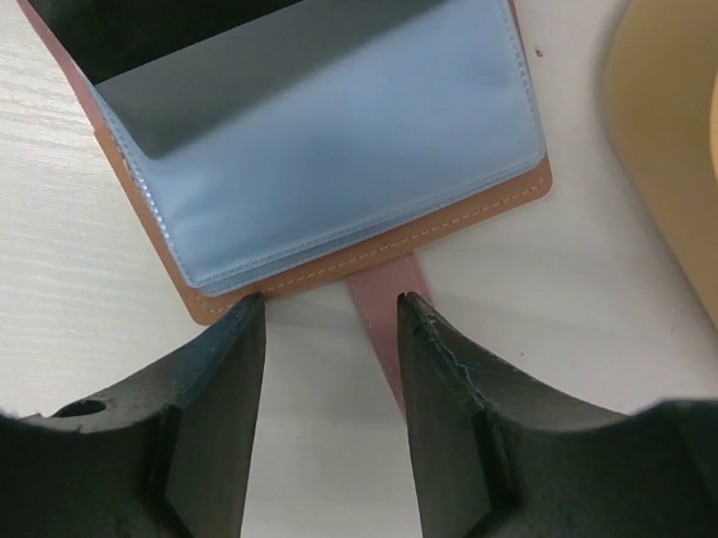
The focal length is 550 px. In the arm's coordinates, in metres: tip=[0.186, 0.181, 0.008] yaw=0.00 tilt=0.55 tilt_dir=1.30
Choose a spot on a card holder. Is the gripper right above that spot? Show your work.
Card holder: pixel (324, 136)
Going straight down, the gripper lands at: (325, 293)
Gap right in the picture ≈ -0.002 m
Gap up in the picture ≈ 0.046 m
Picture right, in the arm's axes = (cos(yaw), sin(yaw)) = (cos(0.00), sin(0.00)) = (1.000, 0.000)
Picture up, in the arm's axes = (-sin(yaw), cos(yaw)) = (0.000, 1.000)
Move = gap right · picture right + gap up · picture up = -0.002 · (1.000, 0.000) + 0.046 · (0.000, 1.000) = (-0.002, 0.046) m
Target = tip + move = (0.186, 0.181) + (-0.002, 0.046) = (0.184, 0.227) m
Distance to move = √((-0.002)² + 0.046²) = 0.046 m
Lined up (within 0.02 m)? 0.046 ≥ 0.02, so no
